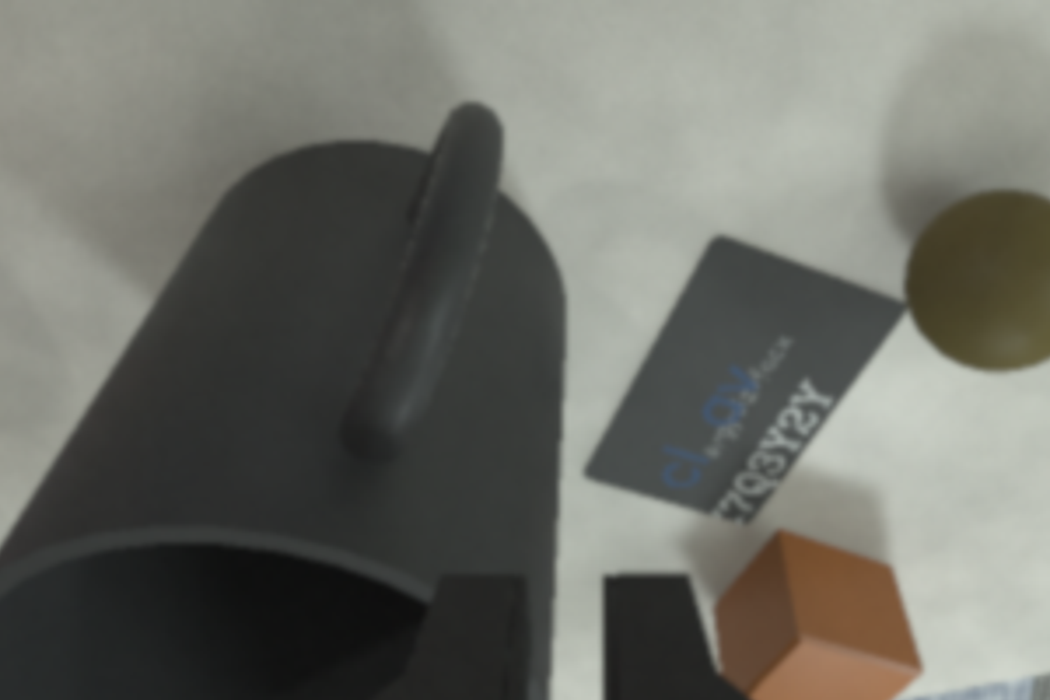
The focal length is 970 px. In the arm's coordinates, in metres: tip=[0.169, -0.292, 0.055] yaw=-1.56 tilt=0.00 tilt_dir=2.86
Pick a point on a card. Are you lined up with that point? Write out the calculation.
Card: at (740, 379)
Going straight down, the gripper lands at: (582, 133)
Gap right in the image ≈ 0.040 m
Gap up in the image ≈ -0.068 m
Image right, in the arm's axes = (cos(yaw), sin(yaw)) = (cos(-1.56), sin(-1.56)) = (0.011, -1.000)
Image up, in the arm's axes = (-sin(yaw), cos(yaw)) = (1.000, 0.011)
Move = gap right · image right + gap up · image up = 0.040 · (0.011, -1.000) + (-0.068) · (1.000, 0.011) = (-0.068, -0.041) m
Goal = tip + move = (0.169, -0.292) + (-0.068, -0.041) = (0.101, -0.333) m
Length of the move = √((-0.068)² + (-0.041)²) = 0.079 m
Lined up (within 0.02 m)? 0.079 ≥ 0.02, so no
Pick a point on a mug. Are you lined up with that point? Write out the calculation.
Mug: at (281, 467)
Going straight down, the gripper lands at: (582, 133)
Gap right in the image ≈ -0.040 m
Gap up in the image ≈ -0.002 m
Image right, in the arm's axes = (cos(yaw), sin(yaw)) = (cos(-1.56), sin(-1.56)) = (0.011, -1.000)
Image up, in the arm's axes = (-sin(yaw), cos(yaw)) = (1.000, 0.011)
Move = gap right · image right + gap up · image up = -0.040 · (0.011, -1.000) + (-0.002) · (1.000, 0.011) = (-0.002, 0.040) m
Goal = tip + move = (0.169, -0.292) + (-0.002, 0.040) = (0.167, -0.252) m
Length of the move = √((-0.002)² + 0.040²) = 0.040 m
Lined up (within 0.02 m)? 0.040 ≥ 0.02, so no
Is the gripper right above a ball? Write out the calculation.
Ball: at (1002, 281)
Going straight down, the gripper lands at: (582, 133)
Gap right in the image ≈ 0.084 m
Gap up in the image ≈ -0.016 m
Image right, in the arm's axes = (cos(yaw), sin(yaw)) = (cos(-1.56), sin(-1.56)) = (0.011, -1.000)
Image up, in the arm's axes = (-sin(yaw), cos(yaw)) = (1.000, 0.011)
Move = gap right · image right + gap up · image up = 0.084 · (0.011, -1.000) + (-0.016) · (1.000, 0.011) = (-0.015, -0.084) m
Goal = tip + move = (0.169, -0.292) + (-0.015, -0.084) = (0.154, -0.376) m
Length of the move = √((-0.015)² + (-0.084)²) = 0.085 m
Lined up (within 0.02 m)? 0.085 ≥ 0.02, so no
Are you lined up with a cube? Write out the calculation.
Cube: at (817, 635)
Going straight down, the gripper lands at: (582, 133)
Gap right in the image ≈ 0.061 m
Gap up in the image ≈ -0.128 m
Image right, in the arm's axes = (cos(yaw), sin(yaw)) = (cos(-1.56), sin(-1.56)) = (0.011, -1.000)
Image up, in the arm's axes = (-sin(yaw), cos(yaw)) = (1.000, 0.011)
Move = gap right · image right + gap up · image up = 0.061 · (0.011, -1.000) + (-0.128) · (1.000, 0.011) = (-0.127, -0.062) m
Goal = tip + move = (0.169, -0.292) + (-0.127, -0.062) = (0.042, -0.354) m
Length of the move = √((-0.127)² + (-0.062)²) = 0.141 m
Lined up (within 0.02 m)? 0.141 ≥ 0.02, so no
